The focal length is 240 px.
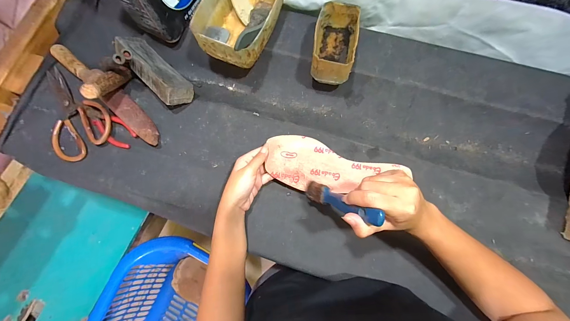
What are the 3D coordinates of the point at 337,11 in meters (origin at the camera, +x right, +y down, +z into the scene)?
(0.095, -0.269, 0.439)

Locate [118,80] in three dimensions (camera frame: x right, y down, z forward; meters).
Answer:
(-0.298, -0.144, 0.436)

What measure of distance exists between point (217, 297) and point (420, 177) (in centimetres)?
36.3

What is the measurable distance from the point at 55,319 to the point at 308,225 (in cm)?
73.0

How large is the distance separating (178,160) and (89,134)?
0.168m

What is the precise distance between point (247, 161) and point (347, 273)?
230 millimetres

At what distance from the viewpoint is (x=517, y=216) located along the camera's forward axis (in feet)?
1.254

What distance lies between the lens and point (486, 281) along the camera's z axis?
0.926 ft

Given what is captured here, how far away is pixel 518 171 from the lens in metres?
0.424

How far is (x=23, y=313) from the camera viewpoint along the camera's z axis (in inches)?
24.57

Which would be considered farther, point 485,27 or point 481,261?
point 485,27

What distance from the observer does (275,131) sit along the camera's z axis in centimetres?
43.9

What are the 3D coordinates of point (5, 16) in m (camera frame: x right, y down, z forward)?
(-0.803, -0.414, 0.698)

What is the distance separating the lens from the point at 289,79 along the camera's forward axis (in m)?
0.492

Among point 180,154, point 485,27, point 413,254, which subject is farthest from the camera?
point 485,27

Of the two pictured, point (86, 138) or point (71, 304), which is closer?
point (86, 138)

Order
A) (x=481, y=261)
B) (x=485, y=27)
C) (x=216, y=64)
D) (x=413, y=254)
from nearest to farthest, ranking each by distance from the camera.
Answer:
(x=481, y=261) → (x=413, y=254) → (x=216, y=64) → (x=485, y=27)

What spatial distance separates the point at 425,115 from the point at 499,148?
14.4 centimetres

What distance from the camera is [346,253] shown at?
38.2 cm

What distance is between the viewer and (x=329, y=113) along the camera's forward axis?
48.2cm

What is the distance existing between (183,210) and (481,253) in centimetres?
42.4

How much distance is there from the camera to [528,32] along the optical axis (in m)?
0.584
